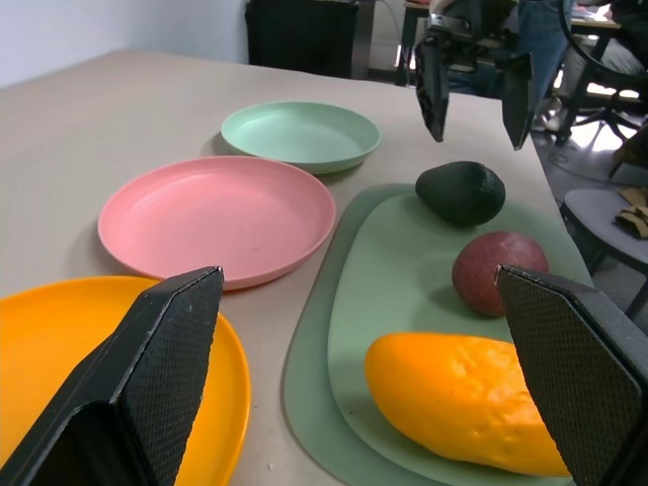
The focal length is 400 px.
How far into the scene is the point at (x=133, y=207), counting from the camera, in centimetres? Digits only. 34.8
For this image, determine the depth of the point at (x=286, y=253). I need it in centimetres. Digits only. 31.5
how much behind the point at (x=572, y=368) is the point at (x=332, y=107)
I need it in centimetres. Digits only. 49.2
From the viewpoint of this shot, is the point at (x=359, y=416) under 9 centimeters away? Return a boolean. false
